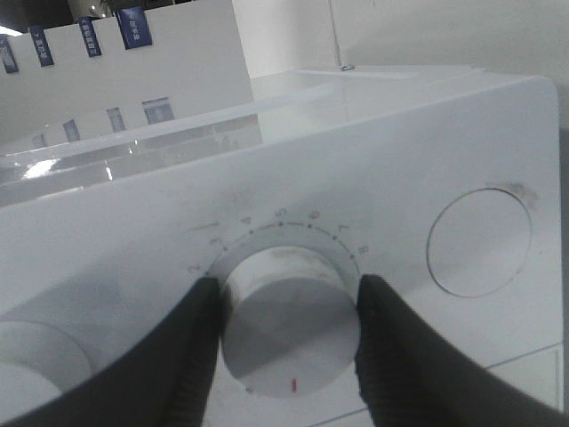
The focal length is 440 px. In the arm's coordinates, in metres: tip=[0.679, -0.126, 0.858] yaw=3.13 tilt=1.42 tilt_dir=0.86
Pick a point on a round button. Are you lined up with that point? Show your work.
Round button: at (480, 243)
Spot straight below the gripper: (285, 312)
Error right in the image ≈ -0.007 m, after correcting for the viewing angle (in raw pixels, the point is right of the landing spot)
Error up in the image ≈ -0.009 m, after correcting for the viewing angle (in raw pixels, the point is above the landing spot)
Image right, in the arm's axes = (cos(yaw), sin(yaw)) = (cos(3.13), sin(3.13)) = (-1.000, 0.012)
Image up, in the arm's axes = (-sin(yaw), cos(yaw)) = (-0.012, -1.000)
Move = error right · image right + error up · image up = -0.007 · (-1.000, 0.012) + (-0.009) · (-0.012, -1.000) = (0.007, 0.009) m
New position = tip + move = (0.679, -0.126) + (0.007, 0.009) = (0.686, -0.117) m
Distance to move = √(0.007² + 0.009²) = 0.011 m
Lined up (within 0.02 m)? 0.011 < 0.02, so yes
